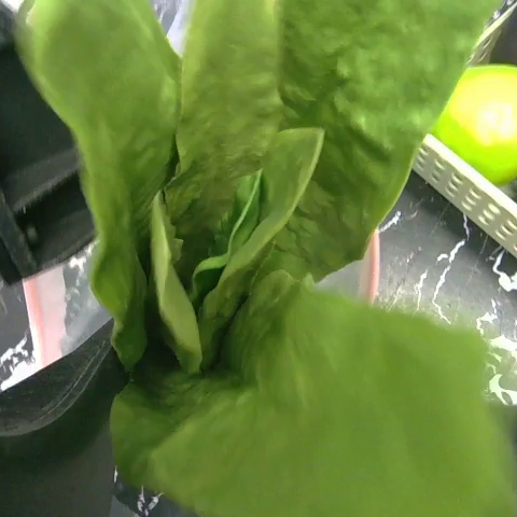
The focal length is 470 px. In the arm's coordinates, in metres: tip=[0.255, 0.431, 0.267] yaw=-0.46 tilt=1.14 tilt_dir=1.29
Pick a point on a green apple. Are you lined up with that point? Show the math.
Green apple: at (500, 117)
Spot straight below the gripper: (185, 323)
Error right in the image ~ 0.143 m
Error up in the image ~ 0.133 m
Image right, in the arm's axes = (cos(yaw), sin(yaw)) = (cos(-0.46), sin(-0.46)) = (0.896, -0.444)
Image up, in the arm's axes = (-sin(yaw), cos(yaw)) = (0.444, 0.896)
Move = error right * image right + error up * image up = 0.143 * (0.896, -0.444) + 0.133 * (0.444, 0.896) = (0.187, 0.056) m
New position = tip + move = (0.255, 0.431) + (0.187, 0.056) = (0.442, 0.487) m
Distance to move = sqrt(0.187**2 + 0.056**2) = 0.195 m
Lined up (within 0.02 m)? 0.195 >= 0.02, so no
